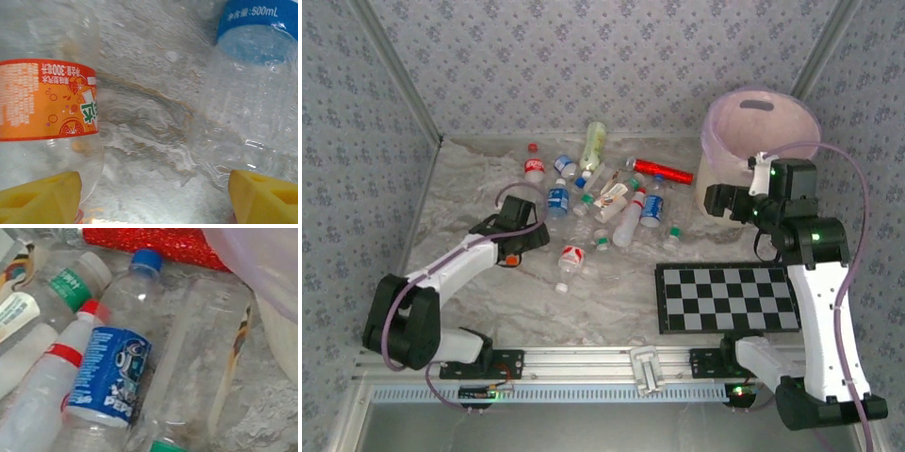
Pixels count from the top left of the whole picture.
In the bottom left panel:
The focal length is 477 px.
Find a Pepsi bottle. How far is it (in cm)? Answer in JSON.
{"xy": [107, 376], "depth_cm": 40.7}
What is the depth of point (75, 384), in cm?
41.3
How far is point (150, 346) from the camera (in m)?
0.443
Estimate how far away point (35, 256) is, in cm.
50.6
